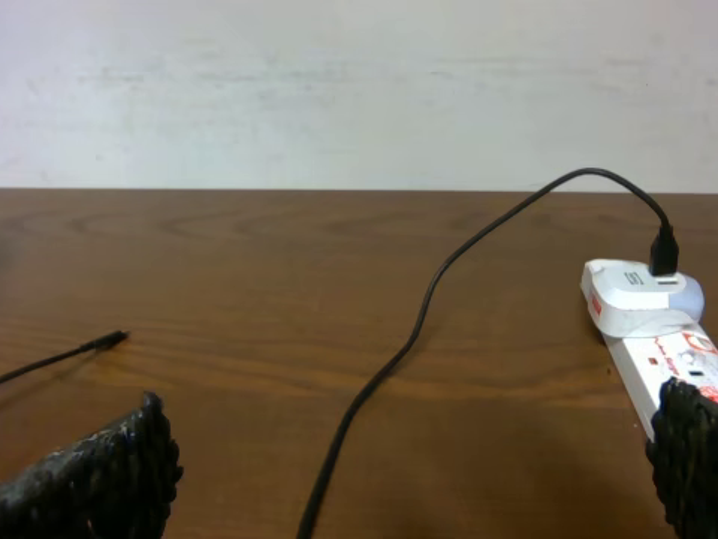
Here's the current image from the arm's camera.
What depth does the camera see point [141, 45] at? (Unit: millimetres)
577 mm
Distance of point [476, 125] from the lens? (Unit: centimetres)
57.2 cm
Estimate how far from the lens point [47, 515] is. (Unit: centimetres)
7.0 cm
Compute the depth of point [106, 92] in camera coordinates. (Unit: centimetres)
61.3 cm
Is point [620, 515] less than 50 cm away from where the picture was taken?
Yes
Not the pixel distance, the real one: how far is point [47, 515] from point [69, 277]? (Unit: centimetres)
47.9 cm
